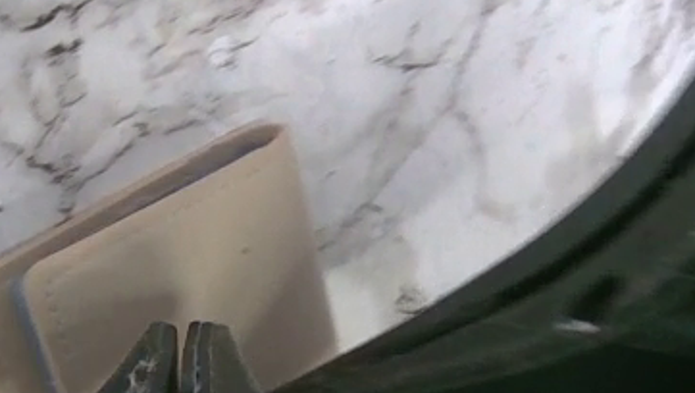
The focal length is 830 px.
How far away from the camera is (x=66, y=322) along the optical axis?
0.147 metres

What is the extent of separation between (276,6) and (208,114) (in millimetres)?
30

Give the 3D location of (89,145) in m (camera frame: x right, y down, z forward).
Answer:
(-0.052, -0.010, 0.162)

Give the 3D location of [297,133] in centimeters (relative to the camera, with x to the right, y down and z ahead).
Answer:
(-1.3, -1.5, 20.3)

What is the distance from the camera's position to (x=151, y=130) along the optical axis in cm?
17.3

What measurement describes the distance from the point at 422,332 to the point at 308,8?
0.291ft

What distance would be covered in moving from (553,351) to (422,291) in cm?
13.2

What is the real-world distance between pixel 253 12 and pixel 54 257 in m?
0.075

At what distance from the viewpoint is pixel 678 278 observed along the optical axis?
11.0 centimetres

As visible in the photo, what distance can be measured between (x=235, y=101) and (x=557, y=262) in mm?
84

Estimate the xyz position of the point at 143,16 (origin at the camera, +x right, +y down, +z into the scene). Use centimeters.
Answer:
(-4.2, -3.7, 16.7)

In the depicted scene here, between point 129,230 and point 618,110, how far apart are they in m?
0.221

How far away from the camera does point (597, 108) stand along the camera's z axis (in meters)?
0.309

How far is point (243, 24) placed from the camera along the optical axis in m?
0.186

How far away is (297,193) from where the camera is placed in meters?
0.185

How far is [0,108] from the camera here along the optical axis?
0.148m

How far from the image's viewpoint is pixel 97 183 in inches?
6.50

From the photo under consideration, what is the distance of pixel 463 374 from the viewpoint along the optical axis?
0.431ft
